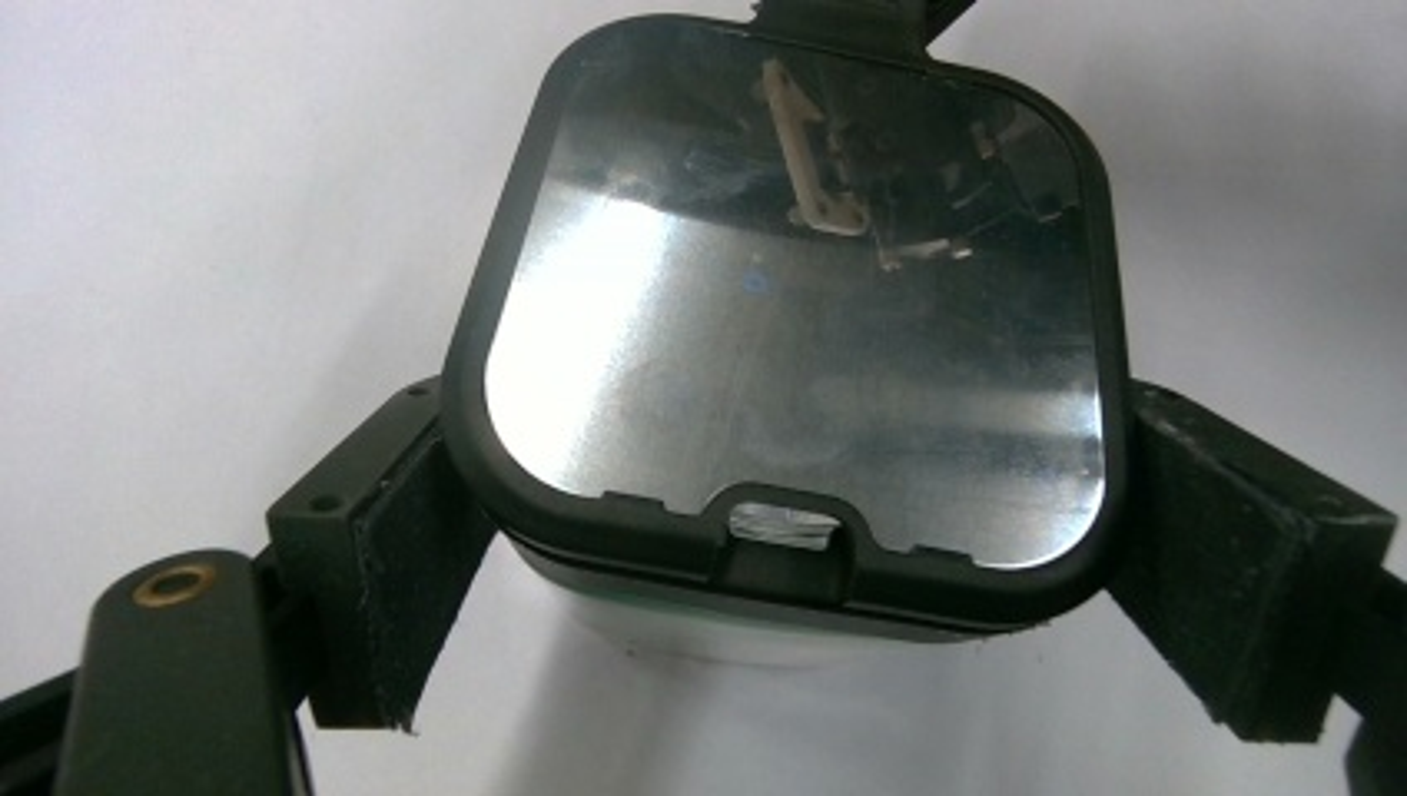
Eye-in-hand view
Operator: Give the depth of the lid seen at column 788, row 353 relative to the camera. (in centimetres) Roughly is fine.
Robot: Approx. 7 centimetres
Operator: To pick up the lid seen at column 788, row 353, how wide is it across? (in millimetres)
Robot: Approx. 69 millimetres
